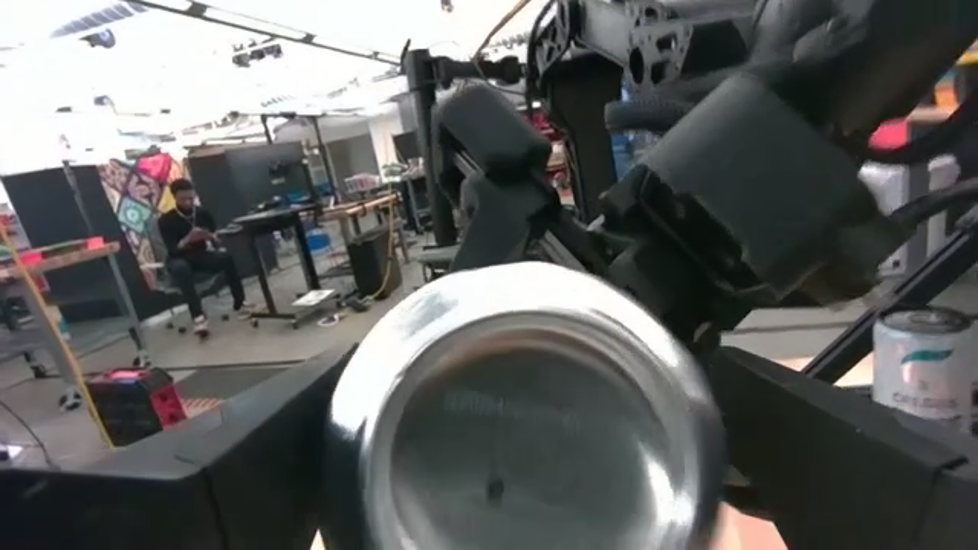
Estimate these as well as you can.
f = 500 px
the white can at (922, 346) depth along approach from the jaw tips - 21.9 cm
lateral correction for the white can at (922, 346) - right
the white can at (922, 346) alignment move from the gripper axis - right 29.7 cm, down 10.9 cm
